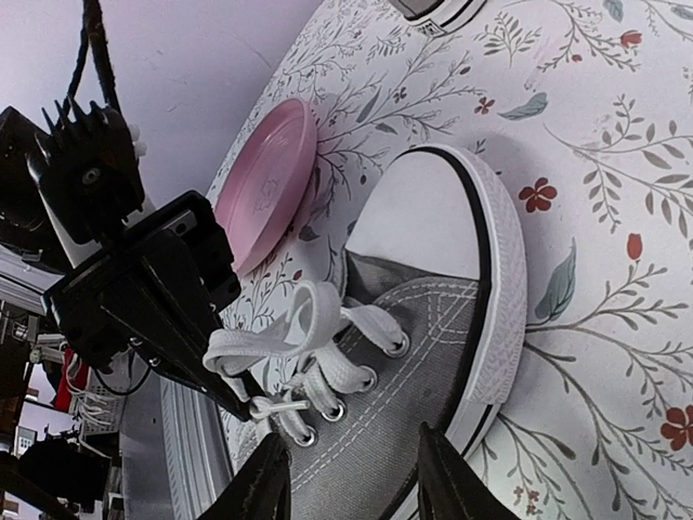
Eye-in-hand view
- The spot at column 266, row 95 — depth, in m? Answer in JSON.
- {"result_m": 0.552}
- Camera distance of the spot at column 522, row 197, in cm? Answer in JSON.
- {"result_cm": 14.5}
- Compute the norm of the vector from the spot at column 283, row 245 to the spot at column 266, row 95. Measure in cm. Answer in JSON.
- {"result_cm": 36.1}
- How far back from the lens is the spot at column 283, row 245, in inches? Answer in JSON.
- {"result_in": 12.1}
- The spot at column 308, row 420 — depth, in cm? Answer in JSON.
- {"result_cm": 12.7}
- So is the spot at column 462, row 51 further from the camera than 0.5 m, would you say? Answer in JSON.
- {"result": false}
